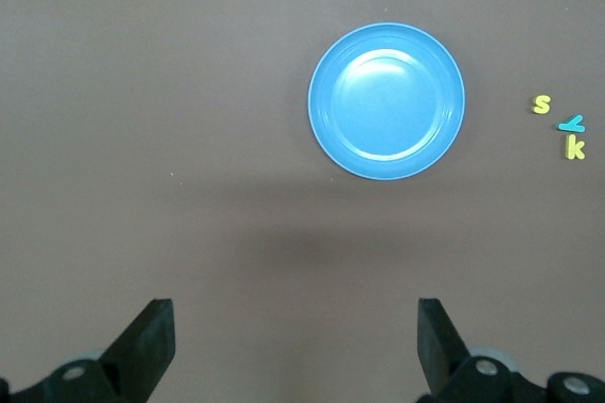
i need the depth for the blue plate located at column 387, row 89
533 millimetres
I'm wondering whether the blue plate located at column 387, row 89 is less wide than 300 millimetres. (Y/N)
Y
